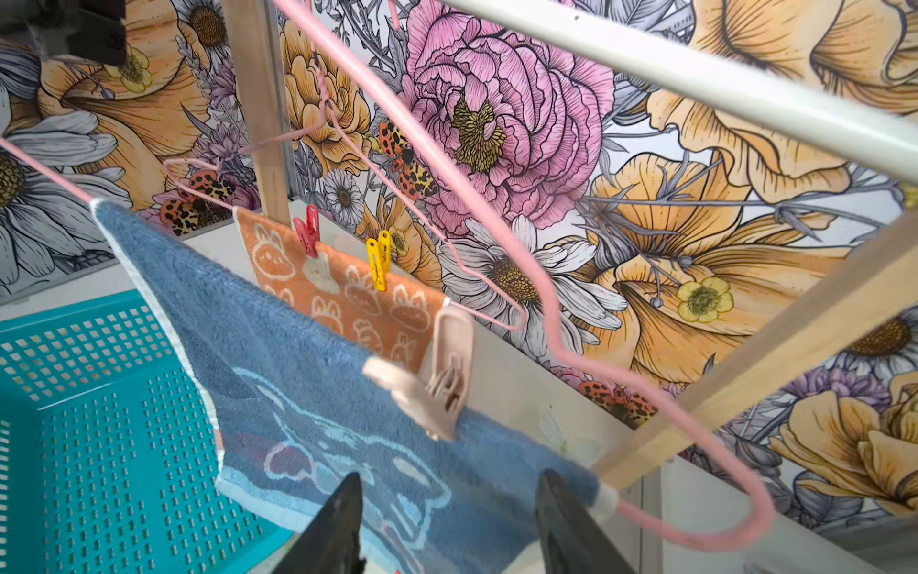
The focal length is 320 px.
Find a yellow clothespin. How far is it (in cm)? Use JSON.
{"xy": [378, 259], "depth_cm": 31.6}
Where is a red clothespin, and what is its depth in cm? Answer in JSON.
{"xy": [307, 230], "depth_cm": 32.6}
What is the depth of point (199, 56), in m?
0.557
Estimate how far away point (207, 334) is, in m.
0.165
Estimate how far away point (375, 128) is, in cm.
58.9
